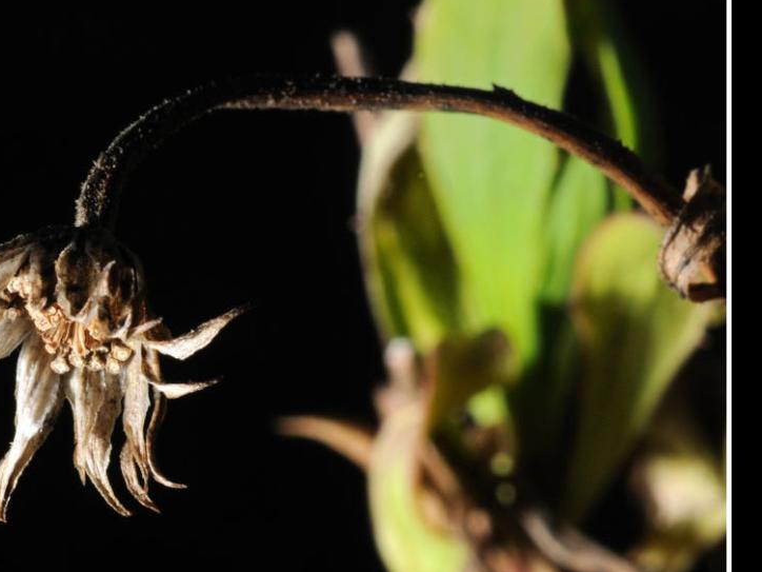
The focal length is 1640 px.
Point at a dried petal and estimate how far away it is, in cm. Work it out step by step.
Pixel: (27, 420)
Edges: (1, 519), (42, 342)
Size in the image = √((42 - 1)² + (519 - 342)²) = 182 px
Physical size ≈ 1.3 cm
Distance from the camera = focal length × physical size / size in the image = 1640 × 1.3 / 182 = 11.7 cm
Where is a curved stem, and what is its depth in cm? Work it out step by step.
Pixel: (367, 100)
Edges: (122, 131), (682, 199)
Size in the image = √((682 - 122)² + (199 - 131)²) = 564 px
Physical size ≈ 3.8 cm
Distance from the camera = focal length × physical size / size in the image = 1640 × 3.8 / 564 = 11.0 cm
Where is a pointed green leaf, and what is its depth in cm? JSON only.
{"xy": [512, 53], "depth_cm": 14.2}
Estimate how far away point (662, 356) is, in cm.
14.5
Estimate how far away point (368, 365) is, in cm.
19.3
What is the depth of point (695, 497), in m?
0.15
